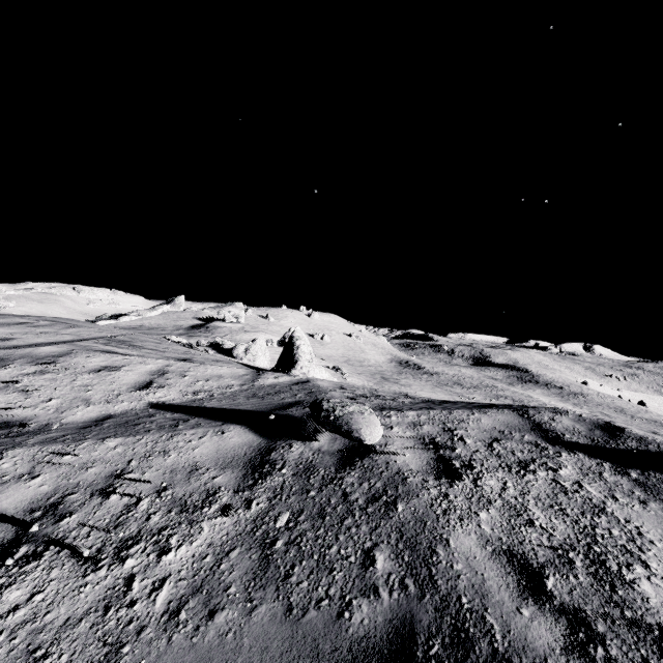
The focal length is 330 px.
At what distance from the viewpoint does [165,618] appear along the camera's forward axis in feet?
7.67

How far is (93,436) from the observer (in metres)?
4.40

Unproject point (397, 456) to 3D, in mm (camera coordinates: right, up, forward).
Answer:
(770, -1462, 3883)

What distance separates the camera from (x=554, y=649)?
6.26ft

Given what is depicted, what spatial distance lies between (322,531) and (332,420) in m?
1.37

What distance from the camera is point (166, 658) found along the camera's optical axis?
209 centimetres

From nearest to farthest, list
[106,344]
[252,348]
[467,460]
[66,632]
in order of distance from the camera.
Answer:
[66,632] → [467,460] → [106,344] → [252,348]

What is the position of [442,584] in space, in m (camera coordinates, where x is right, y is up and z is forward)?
(0.79, -1.79, 2.34)

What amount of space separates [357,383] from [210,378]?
88.3 feet

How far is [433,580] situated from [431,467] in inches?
55.1

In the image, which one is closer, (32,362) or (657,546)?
(657,546)

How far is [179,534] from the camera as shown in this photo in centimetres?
299

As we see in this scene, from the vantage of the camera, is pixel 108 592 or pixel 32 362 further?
pixel 32 362

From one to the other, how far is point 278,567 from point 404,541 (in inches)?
41.0

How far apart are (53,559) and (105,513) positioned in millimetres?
484

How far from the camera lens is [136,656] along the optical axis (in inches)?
83.7

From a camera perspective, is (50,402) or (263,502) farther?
(50,402)

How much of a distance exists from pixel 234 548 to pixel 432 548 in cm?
166

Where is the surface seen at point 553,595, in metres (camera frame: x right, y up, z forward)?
(1.51, -1.79, 2.25)

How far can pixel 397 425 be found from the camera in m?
4.73

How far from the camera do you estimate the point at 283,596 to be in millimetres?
2398

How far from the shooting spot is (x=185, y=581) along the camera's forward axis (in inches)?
102

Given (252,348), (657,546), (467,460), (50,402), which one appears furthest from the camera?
(252,348)
